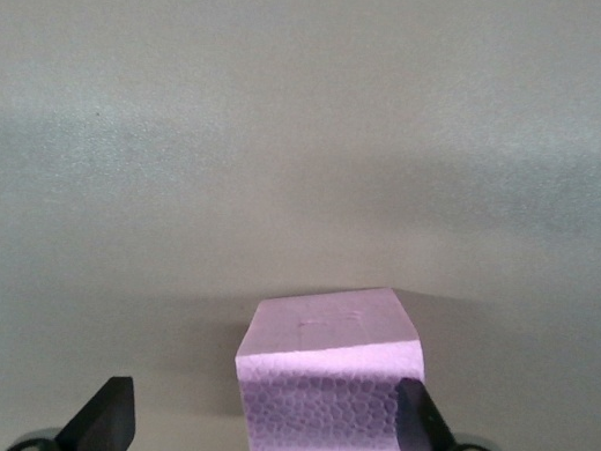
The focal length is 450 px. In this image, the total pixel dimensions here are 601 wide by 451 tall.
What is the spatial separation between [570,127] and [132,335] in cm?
21.6

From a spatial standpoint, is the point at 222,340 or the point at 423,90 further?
the point at 222,340

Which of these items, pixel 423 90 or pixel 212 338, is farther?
pixel 212 338

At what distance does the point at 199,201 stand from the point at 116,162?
0.042 meters

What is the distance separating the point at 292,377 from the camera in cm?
14.3

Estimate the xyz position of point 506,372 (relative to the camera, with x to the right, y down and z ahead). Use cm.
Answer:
(9.4, 6.7, 20.3)

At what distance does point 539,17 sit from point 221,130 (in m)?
0.138

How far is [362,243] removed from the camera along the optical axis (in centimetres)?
19.9

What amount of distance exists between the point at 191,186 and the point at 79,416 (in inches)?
4.23

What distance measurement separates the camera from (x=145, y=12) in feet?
0.627

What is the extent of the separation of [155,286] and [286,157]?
0.280ft

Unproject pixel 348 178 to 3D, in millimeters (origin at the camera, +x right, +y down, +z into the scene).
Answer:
(21, -20, 196)

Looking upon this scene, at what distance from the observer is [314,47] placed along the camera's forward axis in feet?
0.621

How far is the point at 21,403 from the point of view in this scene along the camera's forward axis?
0.220 metres

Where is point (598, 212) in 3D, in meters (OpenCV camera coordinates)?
(0.127, -0.006, 0.192)

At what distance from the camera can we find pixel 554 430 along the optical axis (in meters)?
0.206

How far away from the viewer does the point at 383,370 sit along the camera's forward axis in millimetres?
141

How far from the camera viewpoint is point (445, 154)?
19.2 cm

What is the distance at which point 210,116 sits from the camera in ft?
0.642

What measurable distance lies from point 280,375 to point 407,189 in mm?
98
